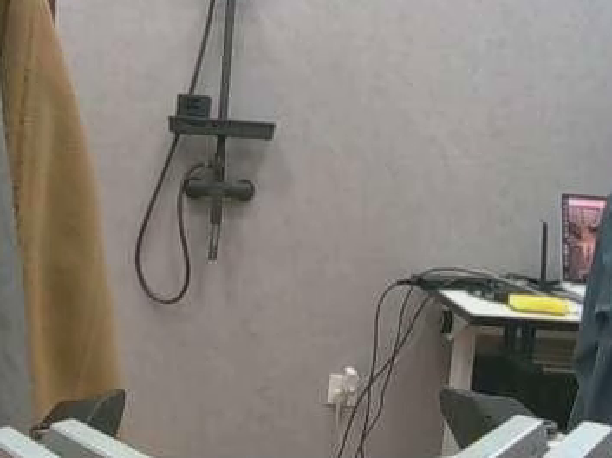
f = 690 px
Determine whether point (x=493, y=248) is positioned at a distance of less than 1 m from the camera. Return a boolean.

False

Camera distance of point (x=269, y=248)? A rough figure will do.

About 1.9 m

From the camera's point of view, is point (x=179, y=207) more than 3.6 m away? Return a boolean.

False

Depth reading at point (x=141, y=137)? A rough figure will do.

About 1.9 m

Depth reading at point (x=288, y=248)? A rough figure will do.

About 1.9 m

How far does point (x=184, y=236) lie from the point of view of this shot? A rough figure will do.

About 1.9 m

